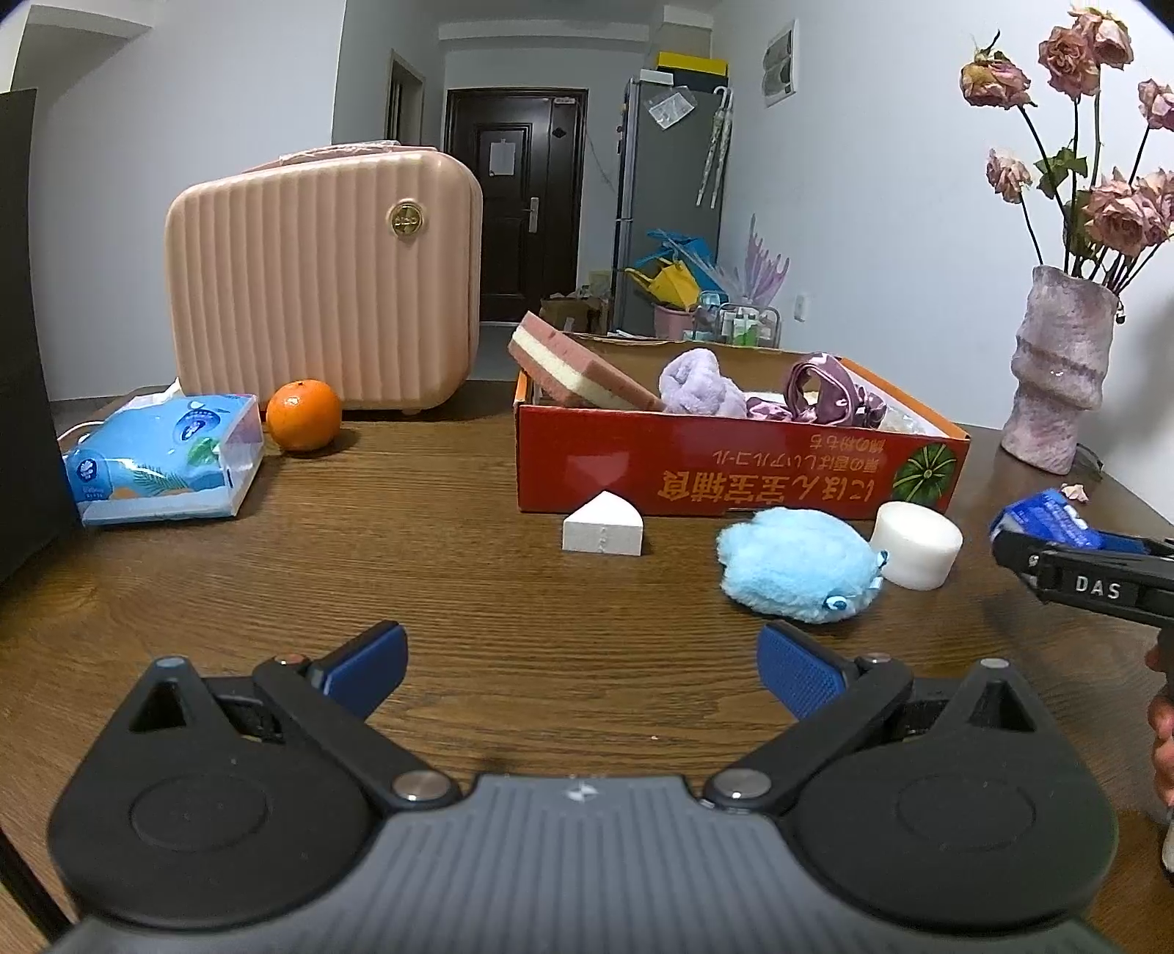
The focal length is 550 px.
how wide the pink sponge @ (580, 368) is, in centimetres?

Approximately 3.5 cm.

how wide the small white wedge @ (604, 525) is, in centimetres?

Approximately 4.4 cm.

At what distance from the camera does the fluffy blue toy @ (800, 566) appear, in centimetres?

25.1 cm or so.

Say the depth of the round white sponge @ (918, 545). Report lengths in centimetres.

It's roughly 27.9 cm from the lens.

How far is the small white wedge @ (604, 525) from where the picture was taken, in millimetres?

302 mm or so.

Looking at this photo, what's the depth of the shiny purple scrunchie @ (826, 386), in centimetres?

Looks like 32.0 cm.

